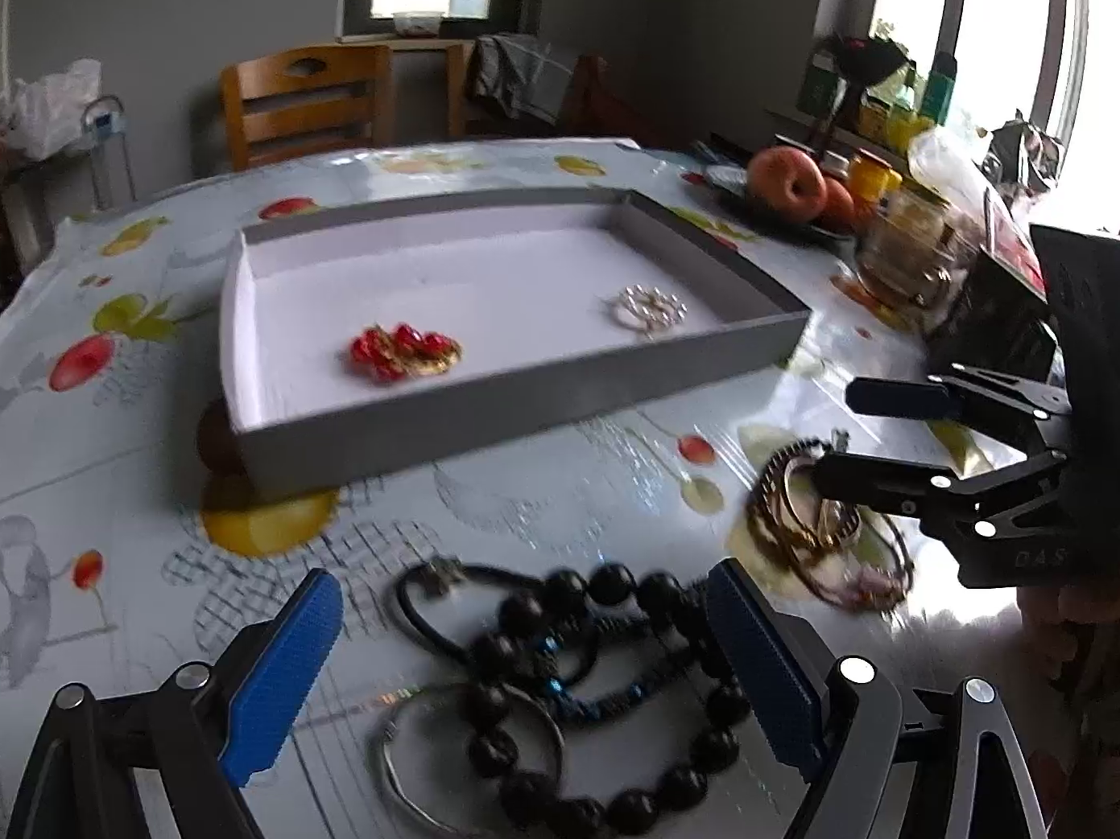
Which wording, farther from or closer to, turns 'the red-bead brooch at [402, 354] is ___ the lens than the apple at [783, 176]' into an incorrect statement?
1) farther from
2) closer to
1
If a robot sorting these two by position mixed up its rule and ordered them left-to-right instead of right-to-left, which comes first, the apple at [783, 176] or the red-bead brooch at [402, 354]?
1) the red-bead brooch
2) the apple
1
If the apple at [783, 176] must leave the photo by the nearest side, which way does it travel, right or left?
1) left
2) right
2
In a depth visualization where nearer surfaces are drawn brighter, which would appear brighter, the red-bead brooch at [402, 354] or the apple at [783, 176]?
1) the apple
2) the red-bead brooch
2
